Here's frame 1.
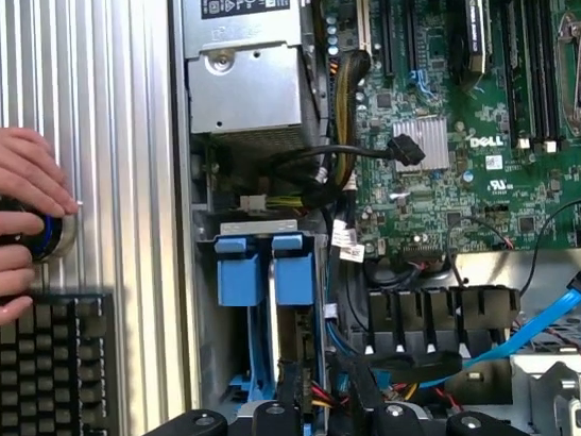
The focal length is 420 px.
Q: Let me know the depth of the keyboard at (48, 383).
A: 38.6 cm.
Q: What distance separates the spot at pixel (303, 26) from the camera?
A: 23.8 cm.
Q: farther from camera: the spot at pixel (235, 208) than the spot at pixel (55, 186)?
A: No.
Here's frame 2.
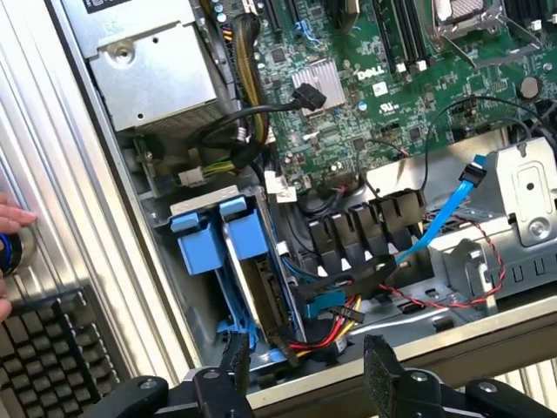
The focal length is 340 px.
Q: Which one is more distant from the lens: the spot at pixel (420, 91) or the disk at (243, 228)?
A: The spot at pixel (420, 91).
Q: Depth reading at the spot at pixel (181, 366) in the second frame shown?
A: 40.3 cm.
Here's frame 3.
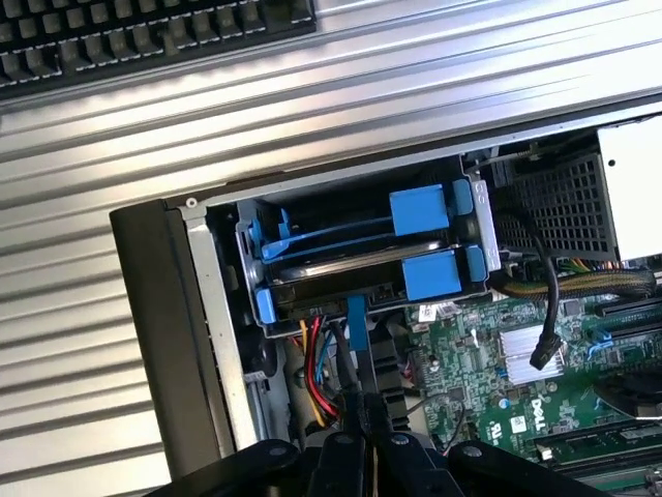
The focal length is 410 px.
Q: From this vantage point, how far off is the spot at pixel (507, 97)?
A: 35.4 cm.
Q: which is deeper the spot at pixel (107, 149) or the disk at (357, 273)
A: The spot at pixel (107, 149).
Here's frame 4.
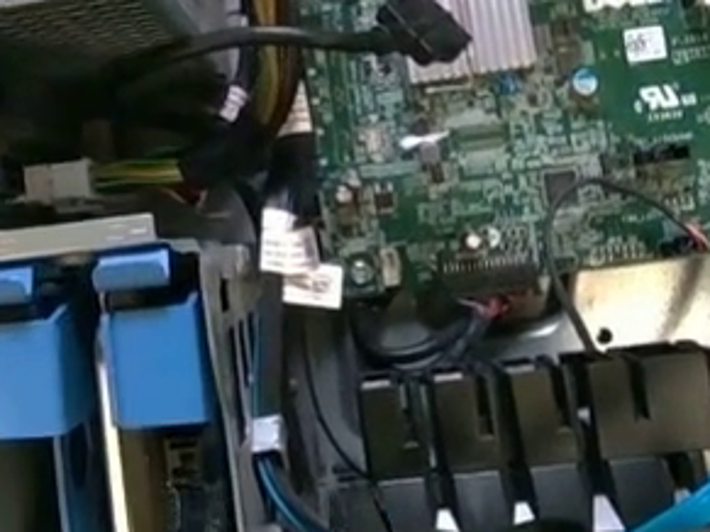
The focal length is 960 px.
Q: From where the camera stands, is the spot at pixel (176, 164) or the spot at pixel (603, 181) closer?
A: The spot at pixel (176, 164).
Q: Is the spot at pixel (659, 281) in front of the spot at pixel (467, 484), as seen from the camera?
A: No.
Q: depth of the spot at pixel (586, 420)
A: 28.3 cm.
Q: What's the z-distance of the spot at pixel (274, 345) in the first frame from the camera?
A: 24.3 cm.
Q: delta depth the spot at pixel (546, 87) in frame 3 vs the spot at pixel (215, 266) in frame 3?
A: 16.5 cm.
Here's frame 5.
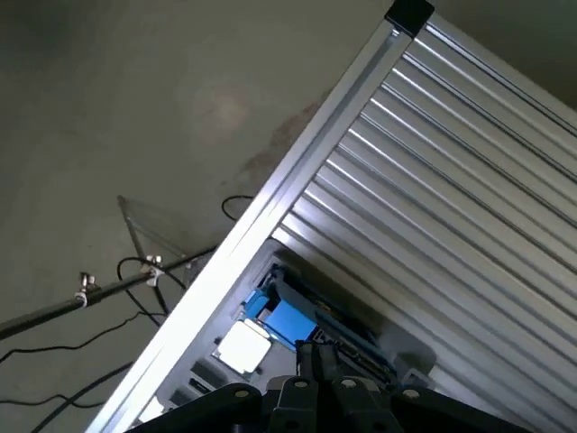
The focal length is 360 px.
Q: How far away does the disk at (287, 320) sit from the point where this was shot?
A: 21.3 cm.
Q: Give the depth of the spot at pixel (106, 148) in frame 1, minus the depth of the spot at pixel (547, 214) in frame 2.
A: 14.5 cm.
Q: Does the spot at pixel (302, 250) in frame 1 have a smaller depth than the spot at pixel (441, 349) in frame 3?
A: Yes.
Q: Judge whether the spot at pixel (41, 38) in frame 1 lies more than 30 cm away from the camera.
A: Yes.
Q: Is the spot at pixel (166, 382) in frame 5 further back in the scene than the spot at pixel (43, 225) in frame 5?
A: No.
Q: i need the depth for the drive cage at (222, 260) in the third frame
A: 19.2 cm.
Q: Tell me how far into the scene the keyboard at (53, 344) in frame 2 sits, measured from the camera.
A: 35.4 cm.
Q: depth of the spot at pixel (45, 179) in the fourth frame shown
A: 26.6 cm.
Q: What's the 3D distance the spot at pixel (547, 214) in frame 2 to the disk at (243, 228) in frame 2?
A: 25.6 cm.
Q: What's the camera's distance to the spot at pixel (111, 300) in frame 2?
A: 38.9 cm.
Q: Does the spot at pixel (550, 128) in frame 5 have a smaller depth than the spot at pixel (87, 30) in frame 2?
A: No.
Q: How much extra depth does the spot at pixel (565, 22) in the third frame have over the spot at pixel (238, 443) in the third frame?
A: 15.9 cm.
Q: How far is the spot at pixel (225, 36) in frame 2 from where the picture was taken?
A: 30.5 cm.
